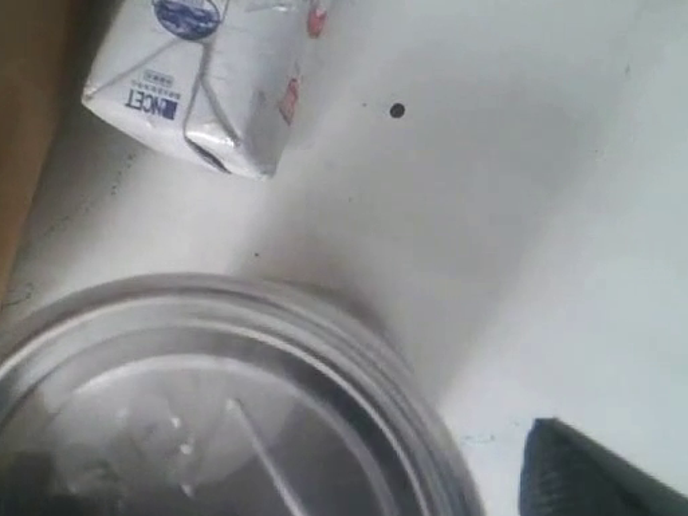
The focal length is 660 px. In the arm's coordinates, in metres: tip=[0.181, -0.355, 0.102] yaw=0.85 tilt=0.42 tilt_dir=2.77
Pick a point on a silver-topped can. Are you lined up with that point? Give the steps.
Silver-topped can: at (195, 456)
Spot straight below the gripper: (270, 467)
Error right in the picture: about -0.006 m
Error up in the picture: about 0.010 m
Picture right, in the arm's axes = (cos(yaw), sin(yaw)) = (cos(0.85), sin(0.85)) = (0.660, 0.751)
Picture up, in the arm's axes = (-sin(yaw), cos(yaw)) = (-0.751, 0.660)
Move = error right * picture right + error up * picture up = -0.006 * (0.660, 0.751) + 0.010 * (-0.751, 0.660) = (-0.011, 0.002) m
Goal = tip + move = (0.181, -0.355) + (-0.011, 0.002) = (0.170, -0.353) m
Distance to move = sqrt((-0.011)^2 + 0.002^2) = 0.011 m
Lined up (within 0.02 m)? 0.011 < 0.02, so yes
